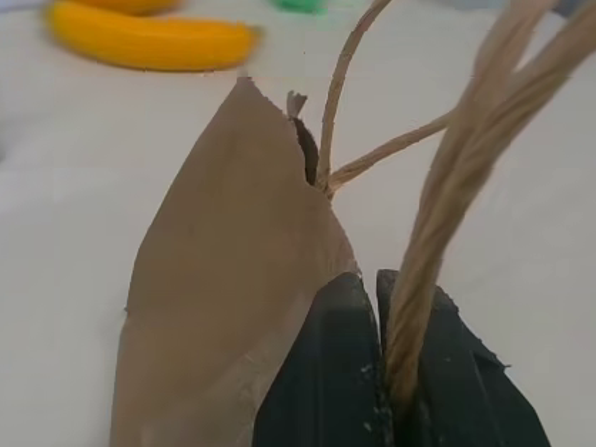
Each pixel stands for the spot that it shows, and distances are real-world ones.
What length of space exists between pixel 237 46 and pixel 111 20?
0.307 ft

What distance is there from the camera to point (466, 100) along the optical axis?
0.060 meters

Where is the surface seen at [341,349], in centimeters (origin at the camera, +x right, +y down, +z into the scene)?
(0.5, 1.5, 6.6)

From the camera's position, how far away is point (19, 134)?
36.2 cm

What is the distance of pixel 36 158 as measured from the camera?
1.146ft

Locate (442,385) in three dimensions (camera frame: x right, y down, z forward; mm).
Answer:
(16, 18, 62)

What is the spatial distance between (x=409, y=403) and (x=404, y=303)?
1.2 cm

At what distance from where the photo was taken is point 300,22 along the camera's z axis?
550 millimetres

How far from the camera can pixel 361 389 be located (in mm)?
61

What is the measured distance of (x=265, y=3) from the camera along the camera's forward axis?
0.566m

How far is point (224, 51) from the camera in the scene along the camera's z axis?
0.448 metres

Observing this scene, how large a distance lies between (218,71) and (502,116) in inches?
16.57

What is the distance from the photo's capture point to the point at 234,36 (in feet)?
1.483

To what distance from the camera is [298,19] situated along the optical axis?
55.5cm

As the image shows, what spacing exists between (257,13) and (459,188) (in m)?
0.528

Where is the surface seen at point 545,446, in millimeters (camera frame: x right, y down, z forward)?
(27, 24, 60)
